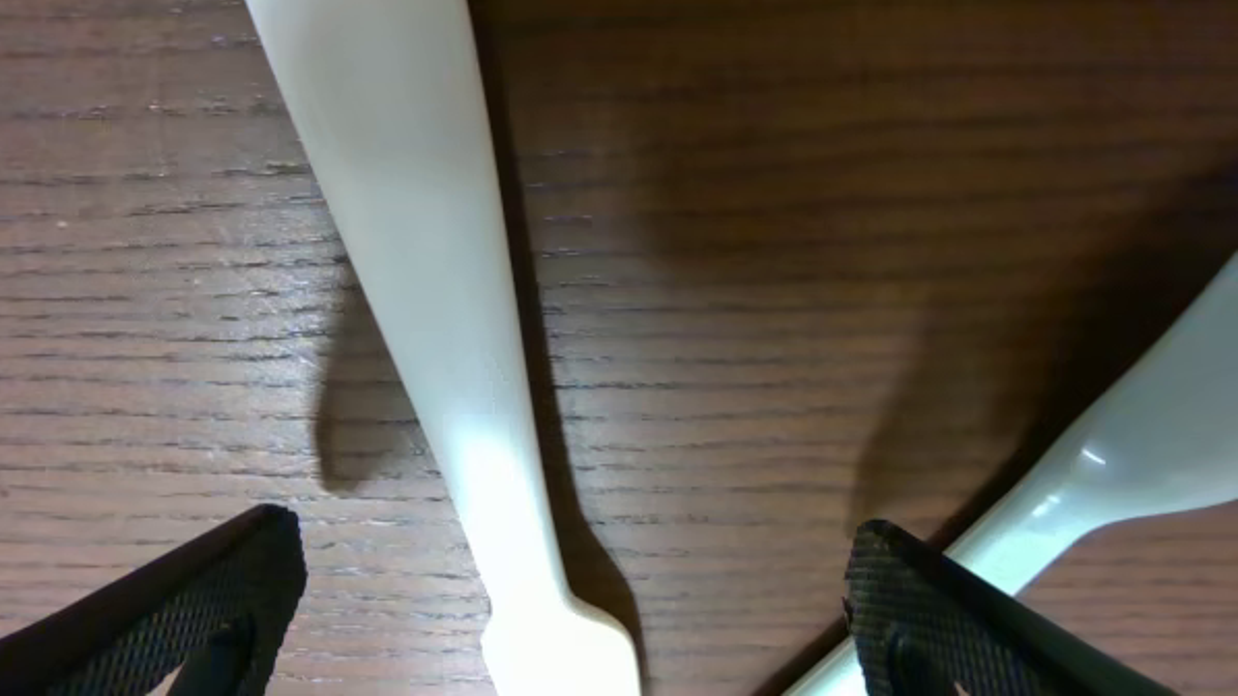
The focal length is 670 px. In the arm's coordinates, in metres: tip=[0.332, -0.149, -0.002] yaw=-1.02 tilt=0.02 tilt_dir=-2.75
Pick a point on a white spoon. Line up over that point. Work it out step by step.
White spoon: pixel (1139, 460)
Spot straight below the gripper: (568, 530)
Gap right in the picture ≈ 0.074 m
Gap up in the picture ≈ 0.018 m
Picture right, in the arm's axes = (cos(yaw), sin(yaw)) = (cos(-1.02), sin(-1.02)) = (0.523, -0.852)
Picture up, in the arm's axes = (-sin(yaw), cos(yaw)) = (0.852, 0.523)
Move = gap right * picture right + gap up * picture up = 0.074 * (0.523, -0.852) + 0.018 * (0.852, 0.523) = (0.054, -0.054) m
Target = tip + move = (0.332, -0.149) + (0.054, -0.054) = (0.386, -0.203) m
Distance to move = sqrt(0.054^2 + (-0.054)^2) = 0.076 m
Lined up to begin with (within 0.02 m)? 0.076 >= 0.02, so no
